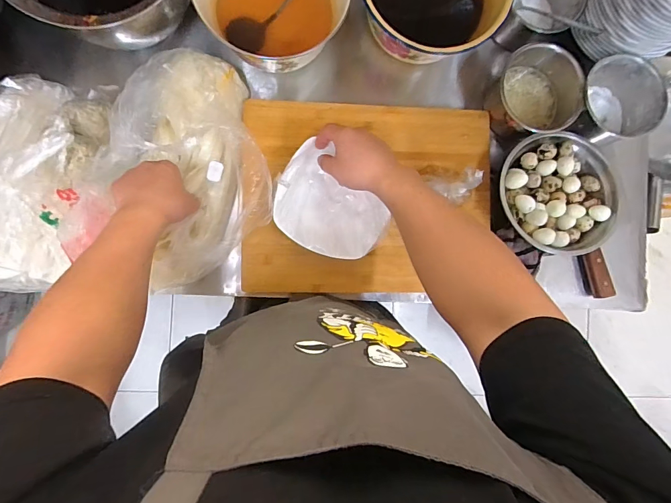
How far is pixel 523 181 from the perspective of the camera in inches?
22.11

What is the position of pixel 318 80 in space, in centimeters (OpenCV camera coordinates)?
(-3.1, -31.3, 68.4)

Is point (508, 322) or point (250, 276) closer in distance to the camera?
point (508, 322)

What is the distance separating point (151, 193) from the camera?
1.415 ft

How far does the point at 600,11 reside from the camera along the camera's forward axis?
54.6 centimetres

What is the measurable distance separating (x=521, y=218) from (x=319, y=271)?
1.048 ft

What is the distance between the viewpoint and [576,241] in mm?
585

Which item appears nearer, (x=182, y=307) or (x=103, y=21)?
(x=103, y=21)

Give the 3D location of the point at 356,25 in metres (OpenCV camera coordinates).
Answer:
(0.034, -0.368, 0.611)

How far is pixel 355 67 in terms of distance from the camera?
0.662 m

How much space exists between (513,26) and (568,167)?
0.800ft

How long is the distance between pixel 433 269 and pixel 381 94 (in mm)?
428

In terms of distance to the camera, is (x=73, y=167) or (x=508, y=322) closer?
(x=508, y=322)

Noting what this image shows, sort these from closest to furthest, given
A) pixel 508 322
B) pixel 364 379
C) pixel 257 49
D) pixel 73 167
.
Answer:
pixel 364 379, pixel 508 322, pixel 73 167, pixel 257 49

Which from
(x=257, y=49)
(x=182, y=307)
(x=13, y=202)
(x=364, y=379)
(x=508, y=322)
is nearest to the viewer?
(x=364, y=379)

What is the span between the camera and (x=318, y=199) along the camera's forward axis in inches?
22.59

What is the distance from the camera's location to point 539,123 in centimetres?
60.7

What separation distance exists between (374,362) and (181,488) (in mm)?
151

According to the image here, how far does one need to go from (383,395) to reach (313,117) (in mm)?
465

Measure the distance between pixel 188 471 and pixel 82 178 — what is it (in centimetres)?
44.7

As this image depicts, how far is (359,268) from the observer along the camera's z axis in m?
0.593

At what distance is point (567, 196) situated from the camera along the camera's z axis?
58.2 centimetres

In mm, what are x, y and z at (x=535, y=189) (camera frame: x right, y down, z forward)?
(313, -97, 585)
